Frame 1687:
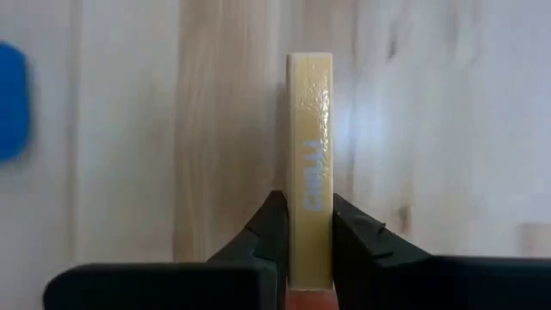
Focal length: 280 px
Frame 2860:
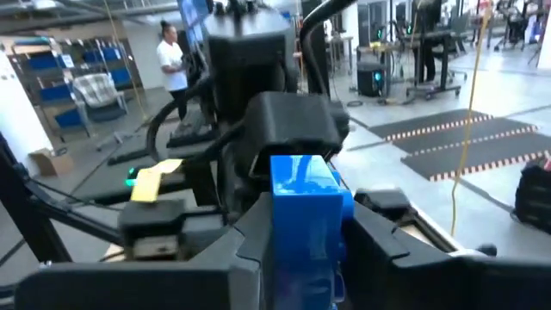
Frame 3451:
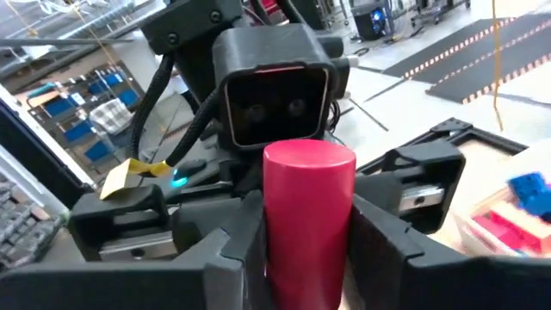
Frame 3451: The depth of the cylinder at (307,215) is 8.3 centimetres.
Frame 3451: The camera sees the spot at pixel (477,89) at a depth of 237.7 centimetres.
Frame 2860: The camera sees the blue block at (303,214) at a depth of 8.2 centimetres.
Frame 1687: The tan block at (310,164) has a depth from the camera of 8.6 centimetres.
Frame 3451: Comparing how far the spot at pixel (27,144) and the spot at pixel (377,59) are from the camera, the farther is the spot at pixel (377,59).
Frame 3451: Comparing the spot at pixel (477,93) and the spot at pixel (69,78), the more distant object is the spot at pixel (69,78).
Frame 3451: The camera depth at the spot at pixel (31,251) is 317.5 centimetres.
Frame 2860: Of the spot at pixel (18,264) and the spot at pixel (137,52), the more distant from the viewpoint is the spot at pixel (137,52).
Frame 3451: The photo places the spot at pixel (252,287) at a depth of 7.3 centimetres.
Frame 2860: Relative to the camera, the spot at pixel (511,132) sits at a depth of 307.7 centimetres.
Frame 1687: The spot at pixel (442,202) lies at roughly 12.7 centimetres from the camera.
